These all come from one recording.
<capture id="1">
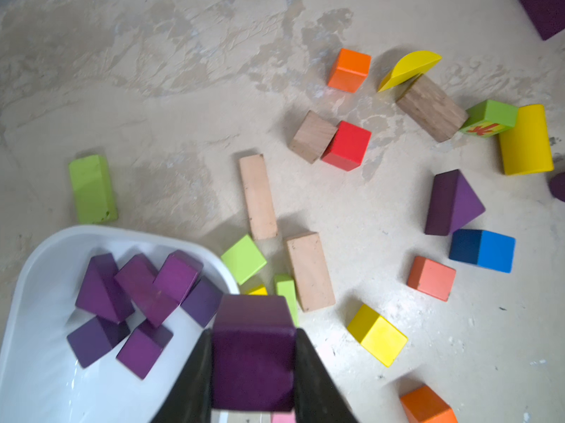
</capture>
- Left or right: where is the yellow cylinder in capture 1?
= right
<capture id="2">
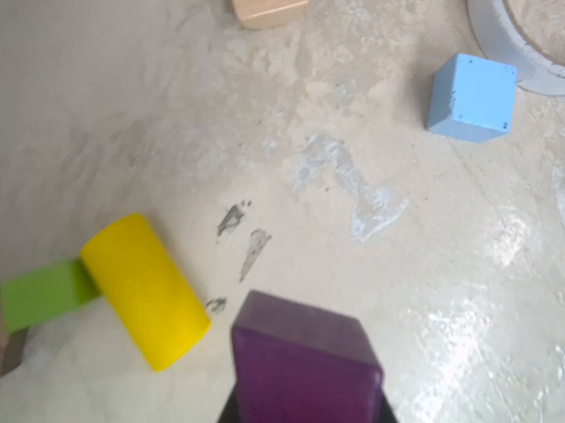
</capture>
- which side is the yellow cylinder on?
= left
